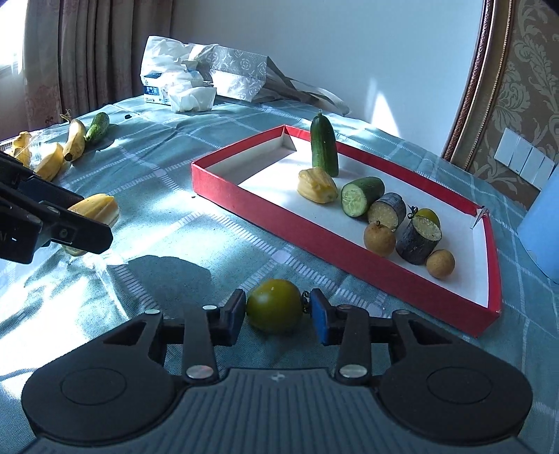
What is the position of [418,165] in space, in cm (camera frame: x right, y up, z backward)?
(26.1, 12.4, -42.4)

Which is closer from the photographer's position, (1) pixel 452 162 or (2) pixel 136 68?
(1) pixel 452 162

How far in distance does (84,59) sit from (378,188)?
1139 millimetres

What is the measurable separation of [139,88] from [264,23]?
620mm

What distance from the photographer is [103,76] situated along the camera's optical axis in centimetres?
75.2

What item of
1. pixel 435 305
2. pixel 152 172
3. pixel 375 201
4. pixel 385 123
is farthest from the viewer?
pixel 385 123

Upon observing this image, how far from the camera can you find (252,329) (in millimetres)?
163

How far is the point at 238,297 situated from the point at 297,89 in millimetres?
643

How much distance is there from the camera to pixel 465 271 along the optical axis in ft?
0.727

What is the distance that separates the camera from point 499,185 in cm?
47.7

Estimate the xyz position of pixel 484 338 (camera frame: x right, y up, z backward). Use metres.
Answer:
(0.186, -0.095, -0.165)

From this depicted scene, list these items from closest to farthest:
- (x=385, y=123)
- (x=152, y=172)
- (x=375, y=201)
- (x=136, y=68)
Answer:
1. (x=375, y=201)
2. (x=152, y=172)
3. (x=385, y=123)
4. (x=136, y=68)

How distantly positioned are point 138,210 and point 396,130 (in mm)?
711

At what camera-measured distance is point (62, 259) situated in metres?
0.171

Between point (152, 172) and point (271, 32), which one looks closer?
point (152, 172)

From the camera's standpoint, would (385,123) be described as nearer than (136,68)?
Yes

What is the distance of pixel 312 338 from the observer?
16.3 cm

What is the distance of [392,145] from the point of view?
1.569ft

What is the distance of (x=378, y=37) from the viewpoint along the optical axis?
53.6cm

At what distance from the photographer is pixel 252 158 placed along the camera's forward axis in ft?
1.082

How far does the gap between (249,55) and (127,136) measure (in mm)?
323

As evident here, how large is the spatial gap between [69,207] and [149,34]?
116.6 centimetres

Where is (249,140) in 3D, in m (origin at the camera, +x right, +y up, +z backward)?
(-0.034, 0.114, -0.313)
